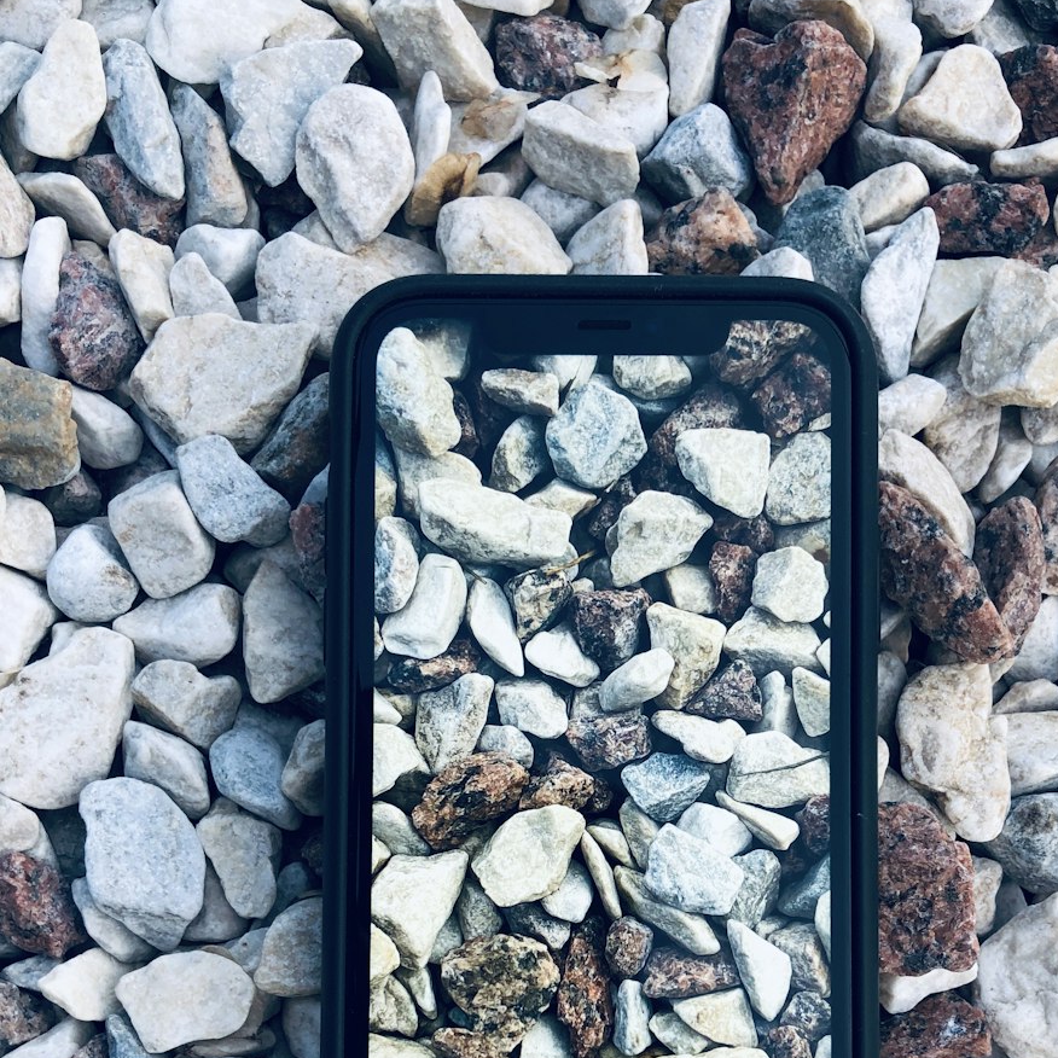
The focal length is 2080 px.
How far would I have to move to get from the smartphone at (603, 815) to point (138, 397) in a straight line?
9.3 cm
What's the straight distance from point (562, 419) over to point (558, 872)?
6.4 cm
what's the real distance the black phone case at (352, 791) to the brown stone at (791, 99)
12.1 cm
Tell me how far into the scene the brown stone at (791, 99) sits, measured from the camera.
30.6 cm
What is the depth value of the black phone case?
29.1 cm
70 cm — is the smartphone closer than that to the camera?
yes
what depth is point (138, 397) at
30.7 cm
